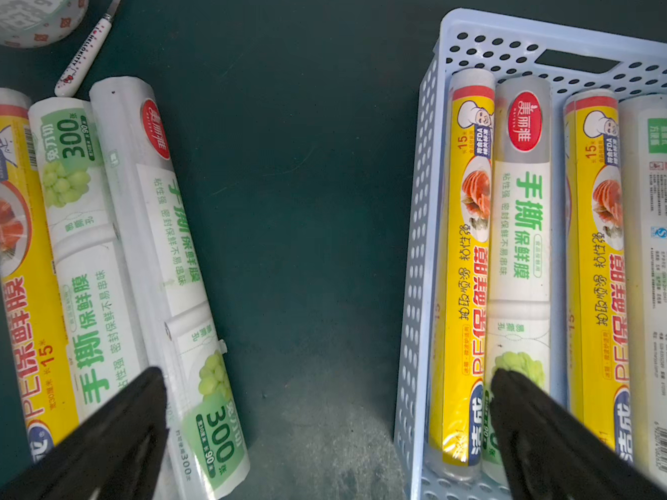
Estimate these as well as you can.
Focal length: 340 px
**Should the TCP slide left or right to align with the basket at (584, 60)?**
right

**In the approach direction, what's the distance between the fingertips and the basket? A rough figure will do.**
roughly 10 inches

